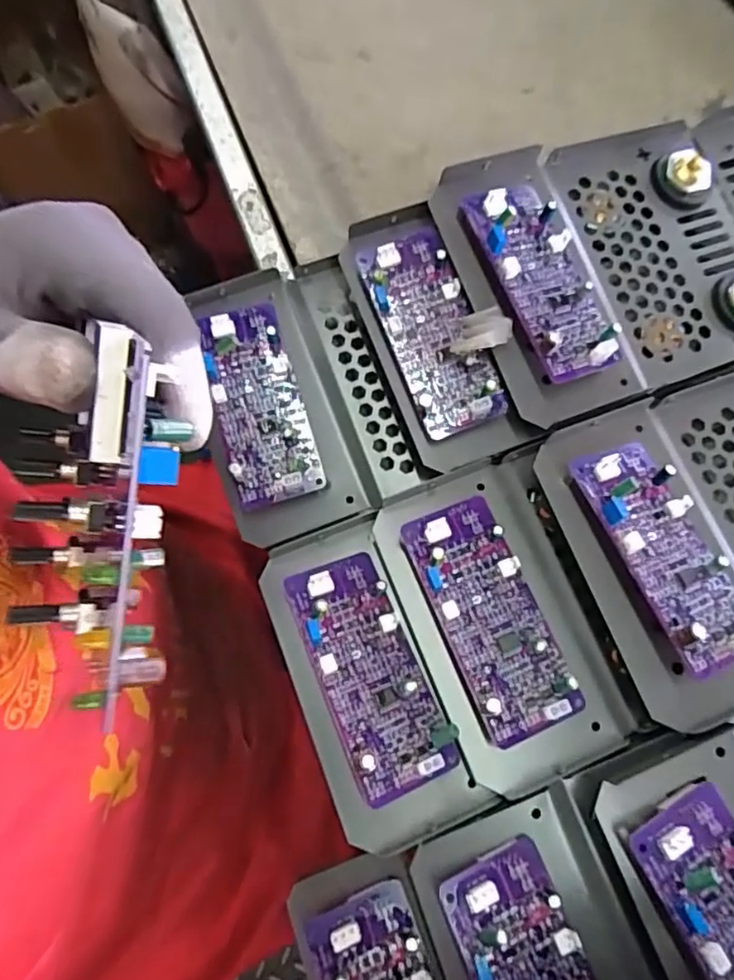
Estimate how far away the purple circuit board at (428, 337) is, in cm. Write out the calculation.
Edges: (394, 225), (479, 426)
Actual size ≈ 11.9 cm
Size in pixels = sqrt((479 - 394)^2 + (426 - 225)^2) = 218 px
Focal length ≈ 630 px
Distance = focal length * actual size / size in pixels = 630 * 11.9 / 218 = 34.4 cm
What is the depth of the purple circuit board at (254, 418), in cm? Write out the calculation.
Edges: (227, 310), (286, 503)
Actual size ≈ 11.2 cm
Size in pixels = sqrt((286 - 227)^2 + (503 - 310)^2) = 202 px
Distance = focal length * actual size / size in pixels = 630 * 11.2 / 202 = 34.9 cm
